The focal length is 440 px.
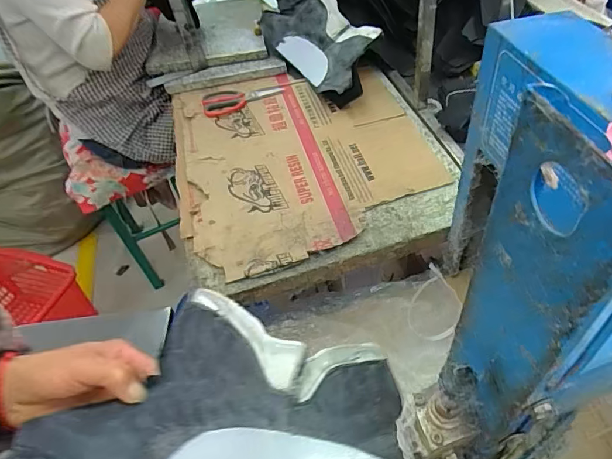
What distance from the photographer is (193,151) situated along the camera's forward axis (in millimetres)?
923

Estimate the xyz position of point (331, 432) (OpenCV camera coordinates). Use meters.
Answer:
(0.028, 0.192, 0.419)

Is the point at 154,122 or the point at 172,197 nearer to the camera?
the point at 154,122

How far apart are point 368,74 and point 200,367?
84.1 centimetres

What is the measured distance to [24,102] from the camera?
58.64 inches

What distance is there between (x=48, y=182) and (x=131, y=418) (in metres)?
1.497

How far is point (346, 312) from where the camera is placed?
74.4 centimetres

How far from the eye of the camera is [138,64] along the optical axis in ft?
3.767

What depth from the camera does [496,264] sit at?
7.08 inches

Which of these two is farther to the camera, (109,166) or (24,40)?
(109,166)

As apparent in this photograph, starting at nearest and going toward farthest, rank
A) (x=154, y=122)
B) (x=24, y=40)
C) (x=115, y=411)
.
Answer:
(x=115, y=411) < (x=24, y=40) < (x=154, y=122)

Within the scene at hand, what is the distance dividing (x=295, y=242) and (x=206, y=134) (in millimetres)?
378

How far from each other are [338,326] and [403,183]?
0.933ft

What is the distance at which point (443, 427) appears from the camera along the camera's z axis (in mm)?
252

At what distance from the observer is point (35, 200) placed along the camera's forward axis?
1.668 metres

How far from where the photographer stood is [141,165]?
50.84 inches

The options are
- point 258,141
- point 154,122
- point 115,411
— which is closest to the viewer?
point 115,411

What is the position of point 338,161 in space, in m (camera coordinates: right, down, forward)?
(0.071, -0.136, 0.862)

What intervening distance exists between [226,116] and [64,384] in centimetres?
74.2

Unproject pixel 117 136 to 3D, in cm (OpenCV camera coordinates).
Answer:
(-45.7, -23.5, 119.2)

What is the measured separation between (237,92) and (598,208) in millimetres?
1036

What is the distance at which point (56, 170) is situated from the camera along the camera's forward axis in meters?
1.618

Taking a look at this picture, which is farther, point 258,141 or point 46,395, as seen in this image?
point 258,141
